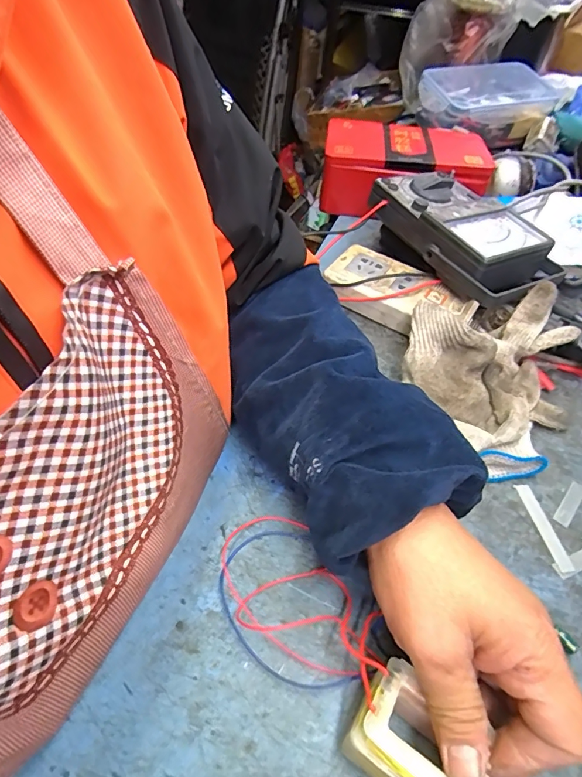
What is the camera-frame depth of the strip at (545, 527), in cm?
32.6
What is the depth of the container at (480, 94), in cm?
72.6
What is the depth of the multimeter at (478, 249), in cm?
46.4
